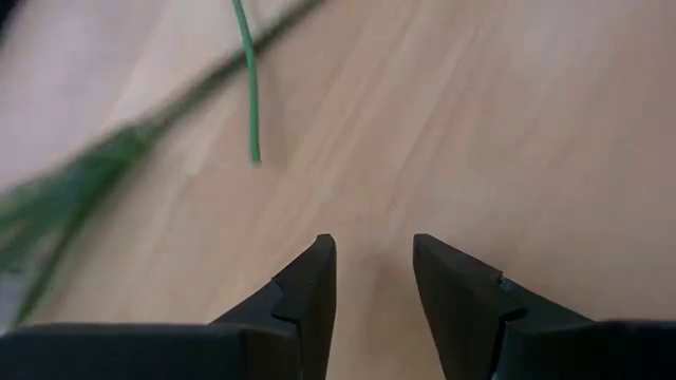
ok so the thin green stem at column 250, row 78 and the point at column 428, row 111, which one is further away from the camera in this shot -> thin green stem at column 250, row 78
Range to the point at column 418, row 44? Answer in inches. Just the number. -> 5.2
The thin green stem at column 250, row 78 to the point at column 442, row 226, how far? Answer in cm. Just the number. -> 10.9
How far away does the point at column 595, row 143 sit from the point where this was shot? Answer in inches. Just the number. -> 4.1
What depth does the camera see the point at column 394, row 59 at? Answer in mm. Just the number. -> 136
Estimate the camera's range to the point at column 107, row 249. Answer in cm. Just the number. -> 17.8
